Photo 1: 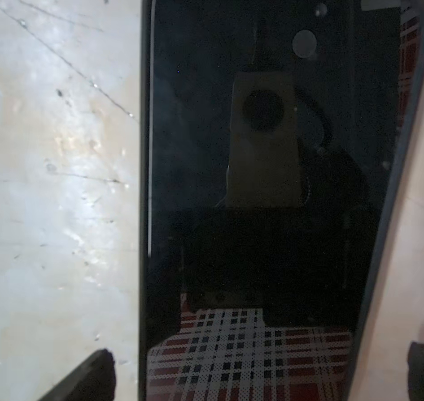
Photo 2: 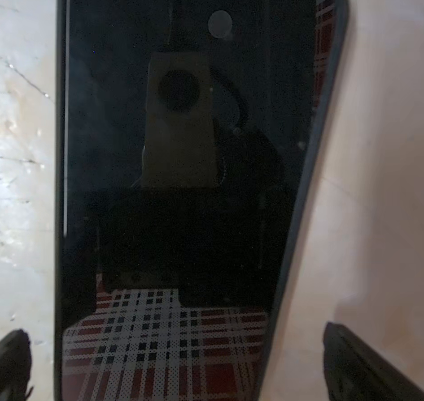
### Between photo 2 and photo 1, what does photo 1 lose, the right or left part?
right

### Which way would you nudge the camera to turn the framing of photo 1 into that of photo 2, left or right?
right

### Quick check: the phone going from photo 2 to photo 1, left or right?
right

